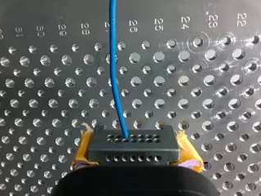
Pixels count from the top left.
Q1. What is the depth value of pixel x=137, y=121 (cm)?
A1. About 22.4 centimeters

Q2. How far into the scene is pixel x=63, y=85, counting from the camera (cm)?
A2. About 22.3 centimeters

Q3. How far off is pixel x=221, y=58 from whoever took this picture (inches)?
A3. About 7.6 inches

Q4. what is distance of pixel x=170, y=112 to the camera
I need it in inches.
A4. About 8.5 inches

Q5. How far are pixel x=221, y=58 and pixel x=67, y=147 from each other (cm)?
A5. About 16.4 centimeters

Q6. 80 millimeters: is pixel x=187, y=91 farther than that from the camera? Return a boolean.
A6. True

